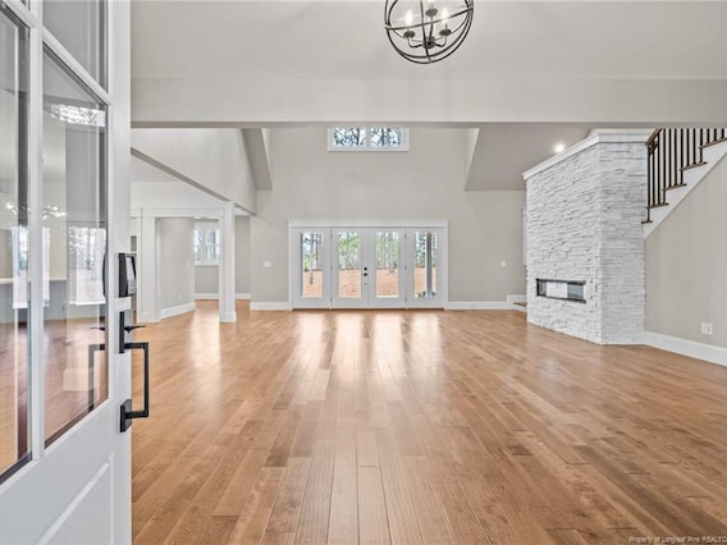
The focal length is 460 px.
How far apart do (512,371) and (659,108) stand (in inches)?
110

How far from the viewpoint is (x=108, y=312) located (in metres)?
1.05

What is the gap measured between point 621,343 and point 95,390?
6.79 metres

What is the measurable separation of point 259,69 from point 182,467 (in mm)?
3204

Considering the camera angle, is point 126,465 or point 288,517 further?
point 288,517

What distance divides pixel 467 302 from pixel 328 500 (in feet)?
31.9

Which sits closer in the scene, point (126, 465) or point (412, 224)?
point (126, 465)

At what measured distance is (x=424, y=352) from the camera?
589 centimetres

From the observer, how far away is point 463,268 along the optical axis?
11520 millimetres

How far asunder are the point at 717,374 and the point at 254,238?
9439 millimetres

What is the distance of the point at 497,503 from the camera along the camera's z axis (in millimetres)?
2134

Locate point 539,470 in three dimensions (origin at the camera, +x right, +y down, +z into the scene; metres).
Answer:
(0.93, 1.05, 2.47)

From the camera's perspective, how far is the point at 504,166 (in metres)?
10.6

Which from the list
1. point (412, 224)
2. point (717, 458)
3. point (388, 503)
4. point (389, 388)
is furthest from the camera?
point (412, 224)

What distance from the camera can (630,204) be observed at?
20.8ft

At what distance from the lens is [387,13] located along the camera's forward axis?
9.75 ft

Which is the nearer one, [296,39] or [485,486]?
[485,486]

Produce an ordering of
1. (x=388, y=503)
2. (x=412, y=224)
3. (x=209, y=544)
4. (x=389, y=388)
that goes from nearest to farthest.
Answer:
1. (x=209, y=544)
2. (x=388, y=503)
3. (x=389, y=388)
4. (x=412, y=224)

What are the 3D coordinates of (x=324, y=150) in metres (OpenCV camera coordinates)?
(-0.97, -3.03, 11.47)

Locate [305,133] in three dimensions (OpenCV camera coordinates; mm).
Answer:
(-1441, -3433, 11442)

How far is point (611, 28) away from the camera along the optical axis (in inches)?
143

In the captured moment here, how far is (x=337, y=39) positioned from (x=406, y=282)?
824cm

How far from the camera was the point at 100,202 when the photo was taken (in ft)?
3.39
